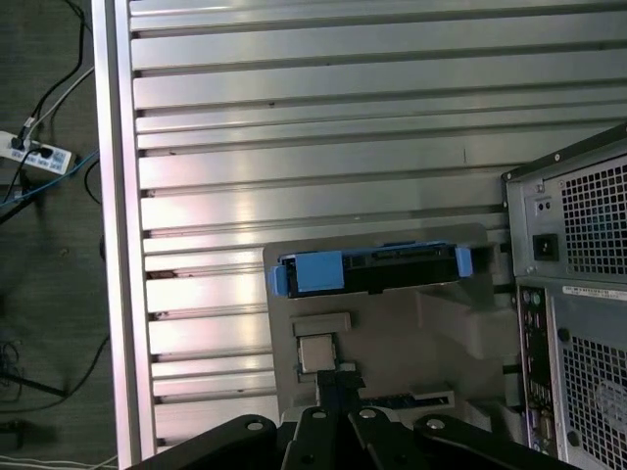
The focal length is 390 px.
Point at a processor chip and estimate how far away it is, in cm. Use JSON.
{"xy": [315, 352], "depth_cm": 35.8}
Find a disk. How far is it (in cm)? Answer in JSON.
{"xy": [392, 276], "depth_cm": 22.4}
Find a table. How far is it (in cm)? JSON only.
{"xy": [295, 118], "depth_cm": 38.7}
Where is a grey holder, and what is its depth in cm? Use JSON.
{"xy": [392, 333], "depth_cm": 37.0}
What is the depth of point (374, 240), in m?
0.38
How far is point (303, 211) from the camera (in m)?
0.38
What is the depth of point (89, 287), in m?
1.20
